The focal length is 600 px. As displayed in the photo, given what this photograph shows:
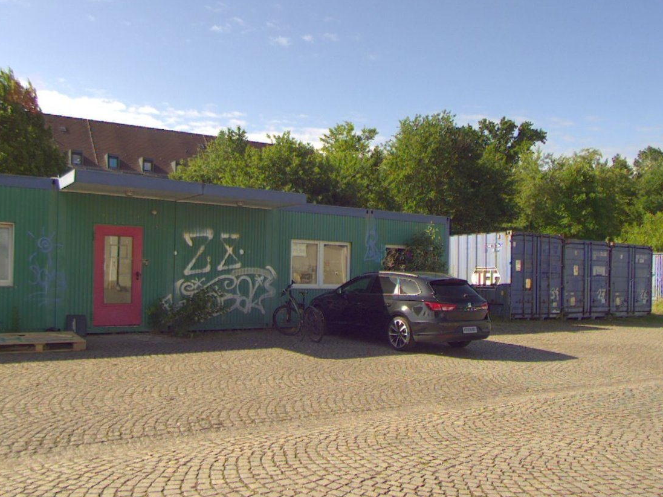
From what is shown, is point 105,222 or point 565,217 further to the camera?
point 565,217

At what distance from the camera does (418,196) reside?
44.5 m

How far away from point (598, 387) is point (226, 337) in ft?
22.3

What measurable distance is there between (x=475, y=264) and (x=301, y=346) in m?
10.3

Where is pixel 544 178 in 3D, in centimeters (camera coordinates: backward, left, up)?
(-5473, -1874, 592)

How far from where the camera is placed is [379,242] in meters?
16.3

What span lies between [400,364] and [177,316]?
5.42m

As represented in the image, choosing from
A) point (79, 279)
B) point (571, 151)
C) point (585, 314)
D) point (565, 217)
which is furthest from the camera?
point (571, 151)

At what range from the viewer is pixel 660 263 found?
97.5 ft

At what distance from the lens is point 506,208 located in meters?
46.0

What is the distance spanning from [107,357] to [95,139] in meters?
67.6

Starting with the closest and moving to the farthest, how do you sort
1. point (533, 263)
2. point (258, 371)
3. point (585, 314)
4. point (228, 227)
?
point (258, 371), point (228, 227), point (533, 263), point (585, 314)

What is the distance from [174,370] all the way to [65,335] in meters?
3.18

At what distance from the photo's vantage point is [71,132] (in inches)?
2730

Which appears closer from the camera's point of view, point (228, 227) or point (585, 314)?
point (228, 227)

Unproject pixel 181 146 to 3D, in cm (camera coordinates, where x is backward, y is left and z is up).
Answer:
(-7672, 1961, 1281)

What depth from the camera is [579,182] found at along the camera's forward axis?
5590cm

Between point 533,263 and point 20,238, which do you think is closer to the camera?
point 20,238

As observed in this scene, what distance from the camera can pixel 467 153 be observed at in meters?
45.1

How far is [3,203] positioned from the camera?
10.8m

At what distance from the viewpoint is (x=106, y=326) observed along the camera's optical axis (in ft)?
39.1

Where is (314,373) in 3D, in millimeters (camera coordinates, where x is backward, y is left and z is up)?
(-8559, 255, -1741)

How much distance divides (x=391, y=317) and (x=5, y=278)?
7.39 metres
